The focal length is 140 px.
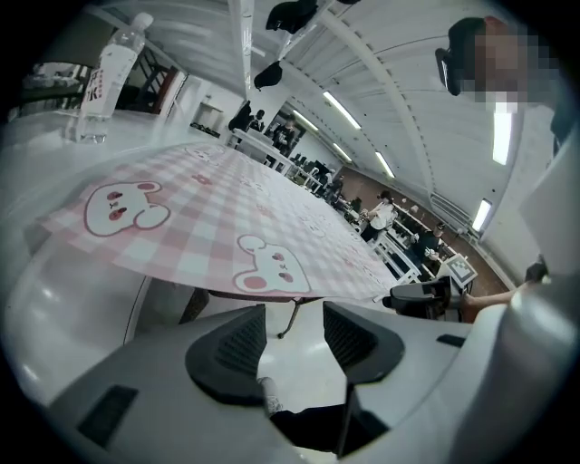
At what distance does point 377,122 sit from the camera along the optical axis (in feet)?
8.027

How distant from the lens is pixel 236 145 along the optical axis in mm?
1643

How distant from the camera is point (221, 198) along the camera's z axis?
0.594 ft

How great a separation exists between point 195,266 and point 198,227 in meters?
0.047

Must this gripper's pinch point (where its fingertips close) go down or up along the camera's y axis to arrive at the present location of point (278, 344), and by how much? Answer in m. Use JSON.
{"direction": "down", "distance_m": 0.578}

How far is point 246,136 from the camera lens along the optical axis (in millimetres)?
1085

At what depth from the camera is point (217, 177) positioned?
0.230 metres

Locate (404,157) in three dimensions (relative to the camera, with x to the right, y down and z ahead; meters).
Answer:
(3.042, -2.071, 2.773)

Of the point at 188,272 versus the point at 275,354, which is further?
the point at 275,354

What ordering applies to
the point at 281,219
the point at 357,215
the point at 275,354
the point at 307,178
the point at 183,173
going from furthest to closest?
the point at 307,178 → the point at 357,215 → the point at 275,354 → the point at 281,219 → the point at 183,173

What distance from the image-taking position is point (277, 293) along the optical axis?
109 mm

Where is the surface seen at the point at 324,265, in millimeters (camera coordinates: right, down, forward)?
(51, 48, 205)

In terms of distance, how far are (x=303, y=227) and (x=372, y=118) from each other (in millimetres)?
4019

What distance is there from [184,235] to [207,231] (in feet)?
0.075

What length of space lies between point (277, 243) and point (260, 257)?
4.7cm

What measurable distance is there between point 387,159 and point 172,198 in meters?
5.294

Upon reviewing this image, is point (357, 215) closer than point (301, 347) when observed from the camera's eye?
No

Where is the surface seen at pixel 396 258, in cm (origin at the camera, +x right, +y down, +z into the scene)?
(182.6, 43.3, 202.6)

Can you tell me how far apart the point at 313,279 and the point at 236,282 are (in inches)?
3.61

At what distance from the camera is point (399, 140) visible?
94.11 inches

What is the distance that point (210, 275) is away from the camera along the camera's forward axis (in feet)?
0.286

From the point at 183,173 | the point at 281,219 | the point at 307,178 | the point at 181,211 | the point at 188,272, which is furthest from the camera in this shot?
the point at 307,178

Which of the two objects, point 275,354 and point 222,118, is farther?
point 222,118

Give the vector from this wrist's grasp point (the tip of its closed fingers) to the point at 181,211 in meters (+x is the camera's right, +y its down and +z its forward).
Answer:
(-0.117, -0.076, 0.004)

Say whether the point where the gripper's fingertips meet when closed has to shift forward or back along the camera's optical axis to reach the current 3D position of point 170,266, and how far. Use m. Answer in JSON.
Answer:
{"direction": "back", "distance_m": 0.038}

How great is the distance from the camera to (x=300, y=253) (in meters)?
0.192

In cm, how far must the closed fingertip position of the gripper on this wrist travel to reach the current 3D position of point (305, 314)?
100.5
